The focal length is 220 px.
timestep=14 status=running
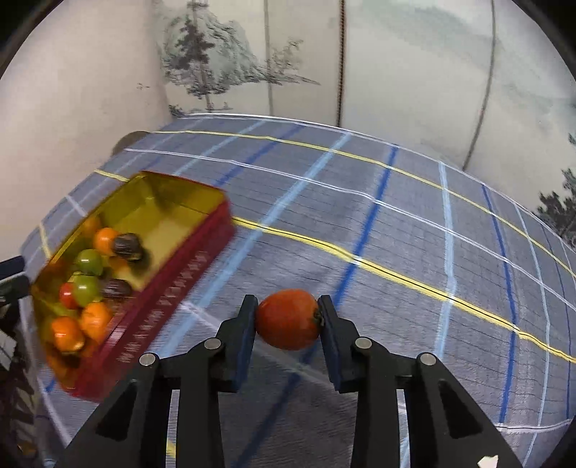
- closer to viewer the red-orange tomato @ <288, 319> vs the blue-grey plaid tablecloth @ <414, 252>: the red-orange tomato
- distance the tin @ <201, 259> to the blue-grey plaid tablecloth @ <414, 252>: 21.1 cm
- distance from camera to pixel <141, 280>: 19.1 cm
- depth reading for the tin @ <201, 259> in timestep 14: 18.6 cm
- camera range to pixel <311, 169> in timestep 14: 31.3 cm
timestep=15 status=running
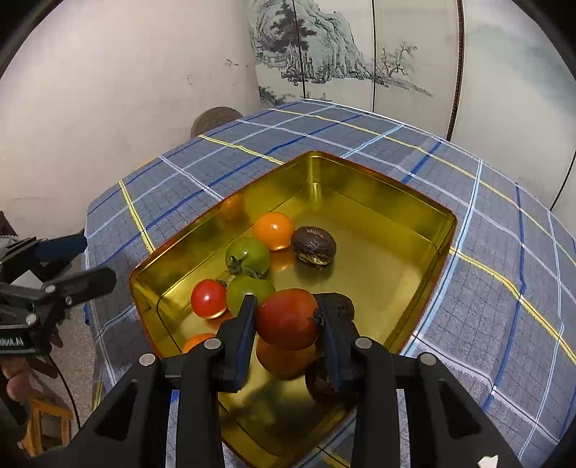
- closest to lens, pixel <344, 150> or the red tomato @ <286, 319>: the red tomato @ <286, 319>
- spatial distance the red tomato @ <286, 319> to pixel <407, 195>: 16.7 cm
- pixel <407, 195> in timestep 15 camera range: 18.6 cm
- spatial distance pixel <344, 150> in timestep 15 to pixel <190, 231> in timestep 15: 27.6 cm
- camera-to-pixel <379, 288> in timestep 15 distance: 17.2 cm
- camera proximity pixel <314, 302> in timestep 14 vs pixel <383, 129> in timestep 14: pixel <314, 302> in timestep 14
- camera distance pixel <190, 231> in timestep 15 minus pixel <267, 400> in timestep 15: 5.2 cm
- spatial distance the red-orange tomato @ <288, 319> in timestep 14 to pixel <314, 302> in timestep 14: 1.7 cm
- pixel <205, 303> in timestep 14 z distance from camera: 17.8 cm
